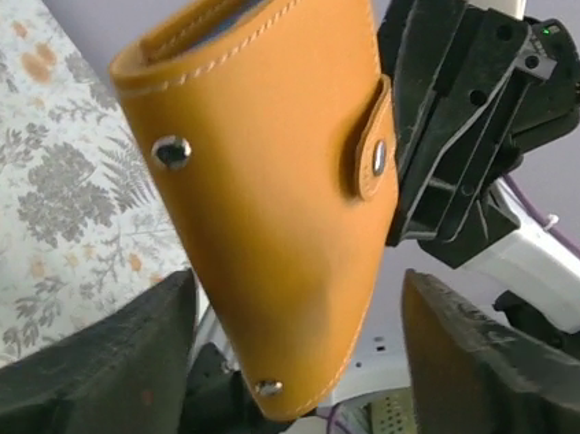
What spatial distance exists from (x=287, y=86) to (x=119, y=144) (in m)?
0.679

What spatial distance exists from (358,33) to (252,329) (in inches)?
2.89

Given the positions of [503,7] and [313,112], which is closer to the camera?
[313,112]

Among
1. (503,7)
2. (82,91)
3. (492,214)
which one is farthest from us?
(82,91)

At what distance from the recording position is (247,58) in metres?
0.106

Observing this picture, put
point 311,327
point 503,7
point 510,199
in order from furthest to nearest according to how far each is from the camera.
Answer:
point 510,199 > point 503,7 > point 311,327

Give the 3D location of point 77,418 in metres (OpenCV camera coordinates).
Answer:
(-0.026, 0.024, 0.072)

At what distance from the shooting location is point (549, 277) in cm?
45.4

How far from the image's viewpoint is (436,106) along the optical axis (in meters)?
0.235

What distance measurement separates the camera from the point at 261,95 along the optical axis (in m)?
0.111

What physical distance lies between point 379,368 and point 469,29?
1.211 ft

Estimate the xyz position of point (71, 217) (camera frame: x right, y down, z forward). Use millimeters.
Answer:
(-223, 0, 611)

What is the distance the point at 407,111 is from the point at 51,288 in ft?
1.379

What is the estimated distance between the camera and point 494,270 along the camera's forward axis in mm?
434

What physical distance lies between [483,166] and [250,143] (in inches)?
7.12

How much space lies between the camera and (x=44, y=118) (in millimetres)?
652

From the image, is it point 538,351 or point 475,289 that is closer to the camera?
point 538,351

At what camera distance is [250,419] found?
555 mm

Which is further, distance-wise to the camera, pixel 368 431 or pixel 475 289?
pixel 368 431

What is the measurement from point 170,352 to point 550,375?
0.071m

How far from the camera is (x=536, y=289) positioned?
464 millimetres

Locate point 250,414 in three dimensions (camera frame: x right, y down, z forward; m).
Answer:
(-0.037, 0.185, 0.555)

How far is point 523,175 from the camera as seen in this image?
78.1 cm
